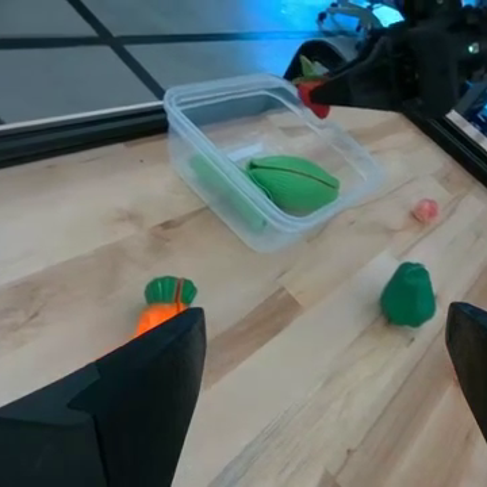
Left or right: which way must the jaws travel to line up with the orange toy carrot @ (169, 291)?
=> Left.
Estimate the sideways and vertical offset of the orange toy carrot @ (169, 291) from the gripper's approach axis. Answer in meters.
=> Left by 0.085 meters, then down by 0.069 meters.
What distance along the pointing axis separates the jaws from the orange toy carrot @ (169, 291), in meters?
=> 0.162 meters.
